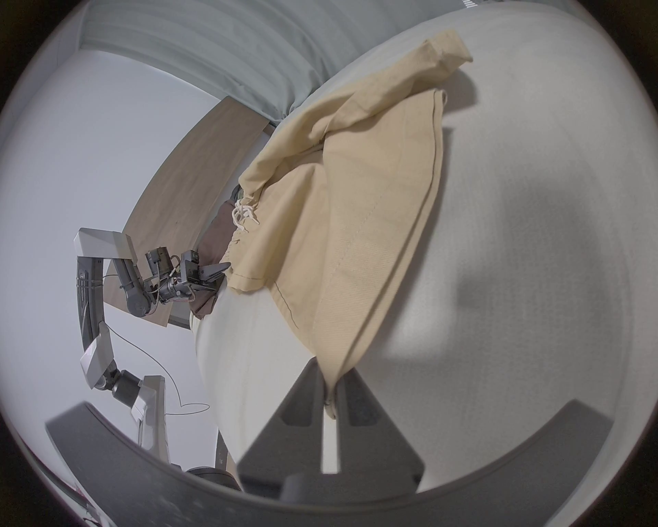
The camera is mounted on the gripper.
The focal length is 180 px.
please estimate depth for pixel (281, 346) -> 143 millimeters
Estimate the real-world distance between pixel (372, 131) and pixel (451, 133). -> 65 millimeters
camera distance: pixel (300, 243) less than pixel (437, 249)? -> no
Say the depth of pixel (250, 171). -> 238 millimeters
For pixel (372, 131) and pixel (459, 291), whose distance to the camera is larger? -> pixel (372, 131)
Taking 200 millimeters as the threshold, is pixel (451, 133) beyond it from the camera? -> no
